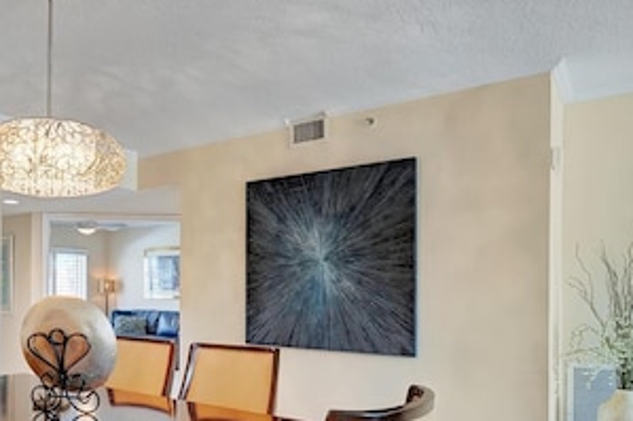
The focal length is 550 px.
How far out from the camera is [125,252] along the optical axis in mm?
9137

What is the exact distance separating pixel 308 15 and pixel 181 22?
1.82 ft

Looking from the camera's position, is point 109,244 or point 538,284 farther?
point 109,244

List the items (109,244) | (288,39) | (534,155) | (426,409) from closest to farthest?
(426,409)
(288,39)
(534,155)
(109,244)

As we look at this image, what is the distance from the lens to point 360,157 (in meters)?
3.81

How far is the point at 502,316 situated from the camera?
131 inches

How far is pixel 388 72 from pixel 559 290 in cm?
167

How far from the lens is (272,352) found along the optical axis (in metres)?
2.34

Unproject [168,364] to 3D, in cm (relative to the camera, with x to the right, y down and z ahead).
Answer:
(-72, 75, 255)

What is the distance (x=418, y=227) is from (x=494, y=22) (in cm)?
120

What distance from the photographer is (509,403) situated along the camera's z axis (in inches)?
128

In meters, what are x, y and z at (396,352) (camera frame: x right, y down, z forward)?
(0.45, 0.88, 3.50)

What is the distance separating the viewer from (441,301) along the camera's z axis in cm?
348

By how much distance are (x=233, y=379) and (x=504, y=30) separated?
6.54 feet

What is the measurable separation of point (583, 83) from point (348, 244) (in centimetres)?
153

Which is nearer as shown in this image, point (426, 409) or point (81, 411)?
point (426, 409)

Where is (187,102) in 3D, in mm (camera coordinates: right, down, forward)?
(-841, -676, 3541)

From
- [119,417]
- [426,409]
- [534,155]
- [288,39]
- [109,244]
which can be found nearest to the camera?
[426,409]

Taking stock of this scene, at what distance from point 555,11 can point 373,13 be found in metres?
0.76

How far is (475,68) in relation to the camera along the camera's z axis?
3327 millimetres

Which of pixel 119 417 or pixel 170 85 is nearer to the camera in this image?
pixel 119 417

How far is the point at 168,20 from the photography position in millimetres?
2500

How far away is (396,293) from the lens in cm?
355
